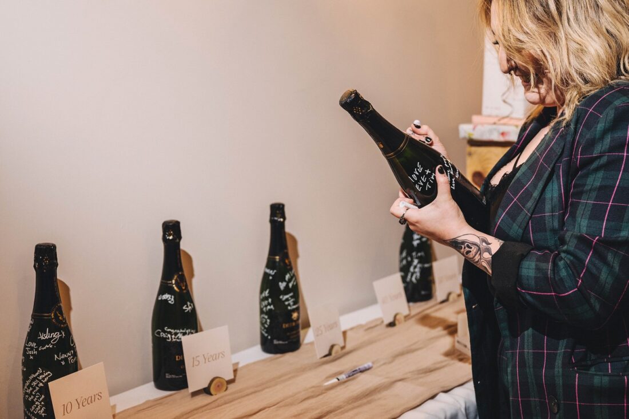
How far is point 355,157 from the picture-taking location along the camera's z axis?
1.54 meters

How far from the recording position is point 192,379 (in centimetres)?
109

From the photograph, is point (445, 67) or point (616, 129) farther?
point (445, 67)

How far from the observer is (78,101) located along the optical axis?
101cm

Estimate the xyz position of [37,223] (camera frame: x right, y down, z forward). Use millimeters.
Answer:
(-491, 25, 990)

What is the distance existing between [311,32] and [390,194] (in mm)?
535

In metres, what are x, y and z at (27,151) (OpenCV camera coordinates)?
(-0.50, -0.10, 0.96)

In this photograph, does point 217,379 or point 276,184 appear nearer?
point 217,379

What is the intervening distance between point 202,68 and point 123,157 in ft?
0.84

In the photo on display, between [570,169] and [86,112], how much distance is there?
2.73 ft

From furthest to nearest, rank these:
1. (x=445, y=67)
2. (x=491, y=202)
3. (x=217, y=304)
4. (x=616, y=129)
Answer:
1. (x=445, y=67)
2. (x=217, y=304)
3. (x=491, y=202)
4. (x=616, y=129)

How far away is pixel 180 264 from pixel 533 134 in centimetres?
75

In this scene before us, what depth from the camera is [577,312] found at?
0.79m

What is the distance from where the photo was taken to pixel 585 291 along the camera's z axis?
0.78 meters

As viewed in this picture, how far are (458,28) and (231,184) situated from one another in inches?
38.7

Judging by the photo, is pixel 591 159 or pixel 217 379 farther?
pixel 217 379

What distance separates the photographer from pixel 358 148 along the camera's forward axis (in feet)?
5.07

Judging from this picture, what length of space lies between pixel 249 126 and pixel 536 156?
64cm

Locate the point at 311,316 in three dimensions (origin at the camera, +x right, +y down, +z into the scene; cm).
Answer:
(-1, 24, 126)

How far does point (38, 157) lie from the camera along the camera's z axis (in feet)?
3.21

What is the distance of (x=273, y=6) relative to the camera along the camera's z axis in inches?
50.6

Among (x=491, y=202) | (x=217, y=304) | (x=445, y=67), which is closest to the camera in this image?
(x=491, y=202)

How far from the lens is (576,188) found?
81cm
